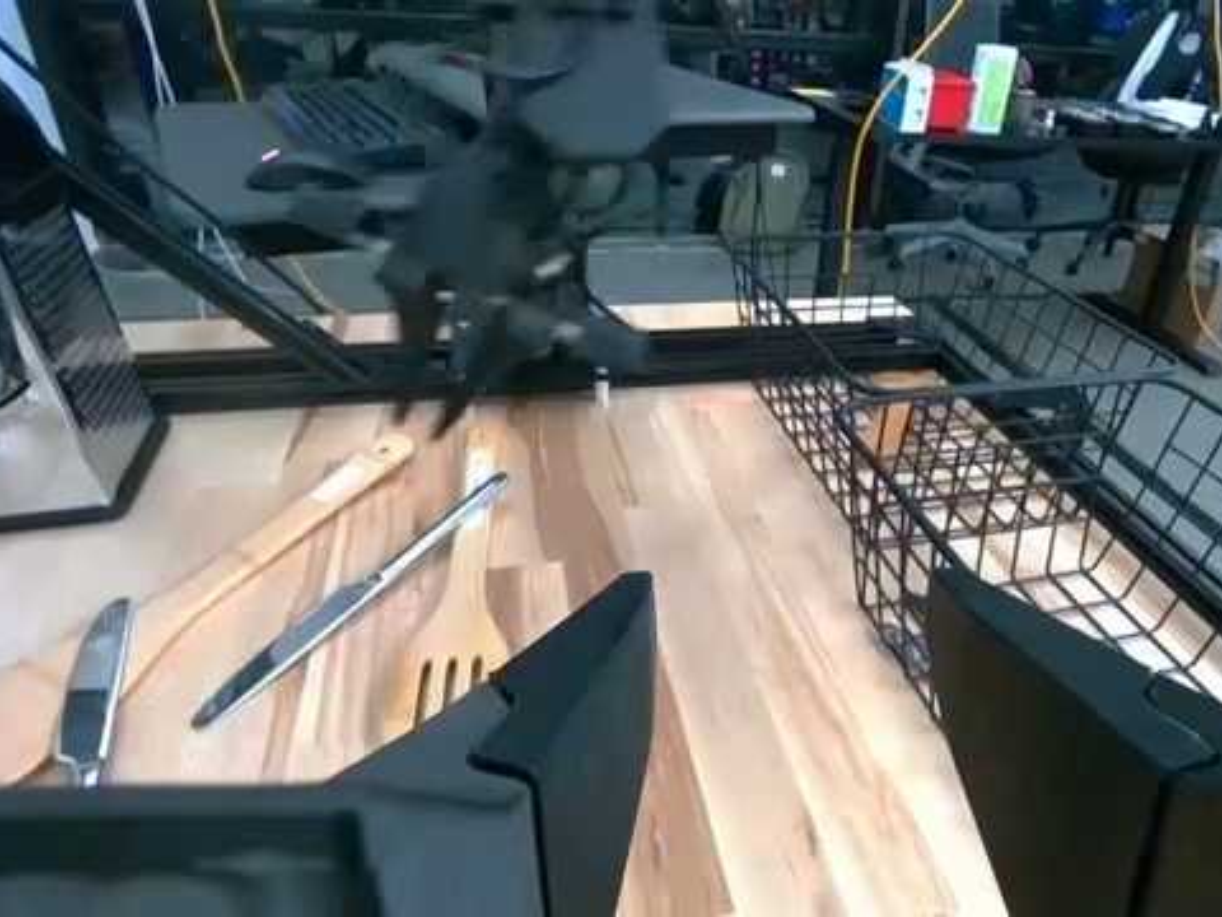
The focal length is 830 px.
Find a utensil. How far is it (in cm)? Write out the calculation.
Pixel: (344, 602)
Edge pixels: (193, 725), (505, 475)
Size in the image = sqrt((505 - 193)^2 + (725 - 475)^2) = 400 px
True size ≈ 22.6 cm
Depth = focal length * true size / size in the image = 830 * 22.6 / 400 = 46.9 cm
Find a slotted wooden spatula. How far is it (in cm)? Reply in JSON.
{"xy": [459, 650], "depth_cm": 41.2}
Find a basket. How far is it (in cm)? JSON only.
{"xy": [1093, 487], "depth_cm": 57.9}
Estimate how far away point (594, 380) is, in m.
0.669
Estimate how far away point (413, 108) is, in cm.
116.0
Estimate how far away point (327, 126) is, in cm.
103.7
